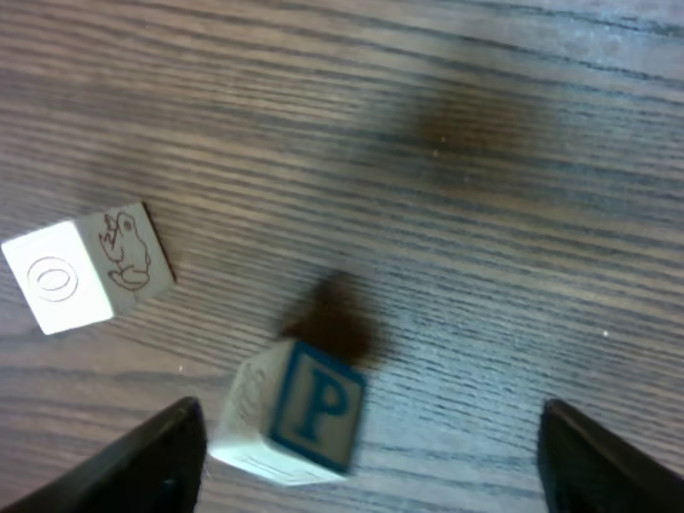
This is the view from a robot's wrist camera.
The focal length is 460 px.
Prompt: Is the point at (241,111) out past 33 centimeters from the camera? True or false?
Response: false

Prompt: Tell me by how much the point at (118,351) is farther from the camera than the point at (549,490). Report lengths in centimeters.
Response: 9.4 centimeters

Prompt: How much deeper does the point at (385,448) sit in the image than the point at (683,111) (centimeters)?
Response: 5.4 centimeters

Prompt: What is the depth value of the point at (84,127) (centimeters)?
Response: 15.7 centimeters

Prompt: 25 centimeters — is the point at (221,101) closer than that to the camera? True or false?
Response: true

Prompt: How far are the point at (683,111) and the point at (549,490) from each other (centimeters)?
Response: 9.1 centimeters

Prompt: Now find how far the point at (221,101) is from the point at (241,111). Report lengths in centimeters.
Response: 0.7 centimeters

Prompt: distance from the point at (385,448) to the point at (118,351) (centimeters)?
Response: 10.7 centimeters

